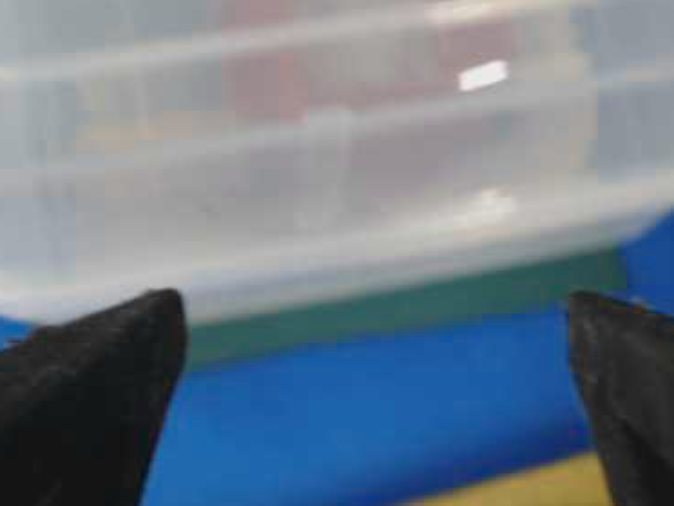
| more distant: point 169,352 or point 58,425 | Point 169,352 |
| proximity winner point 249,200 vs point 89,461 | Point 89,461 |
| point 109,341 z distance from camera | 132 mm |
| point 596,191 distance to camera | 283 mm |
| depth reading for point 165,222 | 250 mm |
